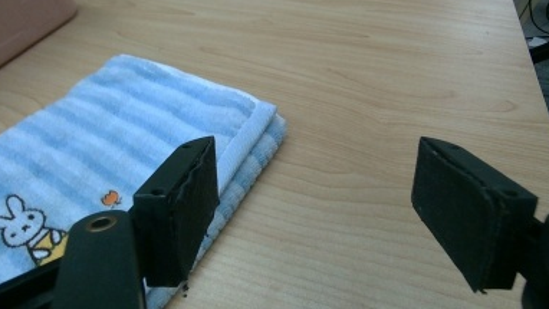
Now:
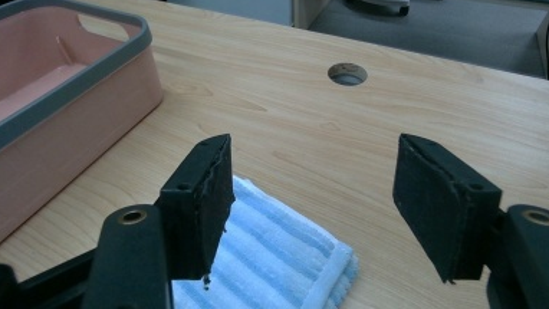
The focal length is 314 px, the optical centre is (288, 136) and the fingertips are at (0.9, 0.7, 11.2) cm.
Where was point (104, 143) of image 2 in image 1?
[0, 50]
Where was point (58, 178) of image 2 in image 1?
out of view
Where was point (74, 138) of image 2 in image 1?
out of view
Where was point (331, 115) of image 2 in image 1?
[264, 13]
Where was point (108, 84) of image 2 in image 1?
out of view
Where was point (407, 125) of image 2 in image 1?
[344, 15]
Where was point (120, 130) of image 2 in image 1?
[21, 38]
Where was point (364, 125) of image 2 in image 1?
[298, 18]
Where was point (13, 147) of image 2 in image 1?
out of view
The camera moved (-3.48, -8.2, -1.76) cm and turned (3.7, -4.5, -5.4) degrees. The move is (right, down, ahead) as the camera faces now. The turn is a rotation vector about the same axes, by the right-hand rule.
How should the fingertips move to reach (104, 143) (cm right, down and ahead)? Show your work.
Match in image 1: (0, 50)
Lens distortion: small
Corrected for the turn = (0, 50) rotated by (-3.7, 4.5, 5.4) degrees = (54, 53)
Shift in y = 53 − 143 = -90 px
Pixels from centre = 53 − 136 = -83 px
Depth = (focal length × move down − pixels from centre × move ahead) / shift = (314 × (-8.2) − (-83) × (-1.76)) / (-90) = (-2574.8 − 146.08) / (-90) = -2720.88 / (-90) = 30.2 cm
Right of the camera ≈ -17.9 cm
Down from the camera ≈ 0.7 cm
From the fingertips = (right, down, depth) − fingertips = (-17.9, 0.7, 30.2) − (0.9, 0.7, 11.2) = (-18.8, 0.0, 19.0) cm
Would the fingertips close on that exact spot? no
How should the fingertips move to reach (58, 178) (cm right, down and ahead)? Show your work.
Match in image 1: out of view, so can't triangulate
Estimated depth ≈ 26.7 cm
Right of the camera ≈ -19.8 cm
Down from the camera ≈ 3.7 cm
From the fingertips = (right, down, depth) − fingertips = (-19.8, 3.7, 26.7) − (0.9, 0.7, 11.2) = (-20.7, 3.0, 15.5) cm
Would the fingertips close on that exact spot? no
